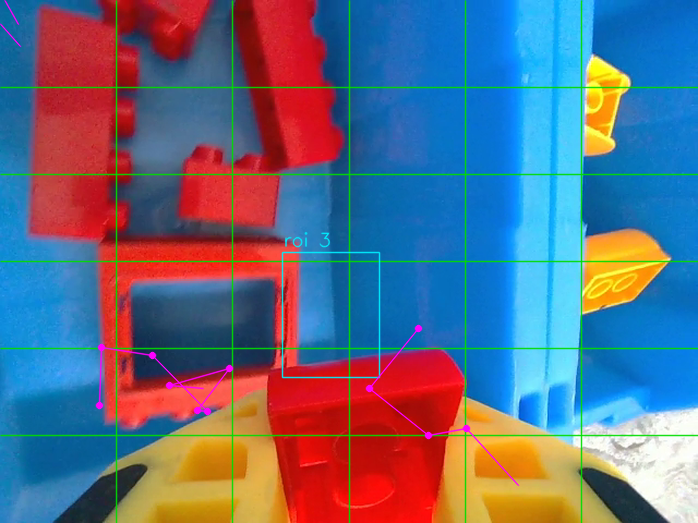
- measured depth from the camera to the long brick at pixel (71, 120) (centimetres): 12.1
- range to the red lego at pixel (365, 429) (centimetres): 7.2
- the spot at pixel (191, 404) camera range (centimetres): 14.5
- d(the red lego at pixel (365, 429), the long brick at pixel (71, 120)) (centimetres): 11.9
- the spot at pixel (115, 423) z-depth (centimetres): 16.5
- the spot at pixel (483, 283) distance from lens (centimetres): 10.6
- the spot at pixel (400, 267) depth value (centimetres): 14.2
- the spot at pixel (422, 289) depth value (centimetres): 13.1
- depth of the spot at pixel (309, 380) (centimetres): 6.9
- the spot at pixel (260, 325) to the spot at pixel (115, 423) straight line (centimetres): 6.7
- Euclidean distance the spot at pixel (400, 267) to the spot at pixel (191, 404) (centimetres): 8.5
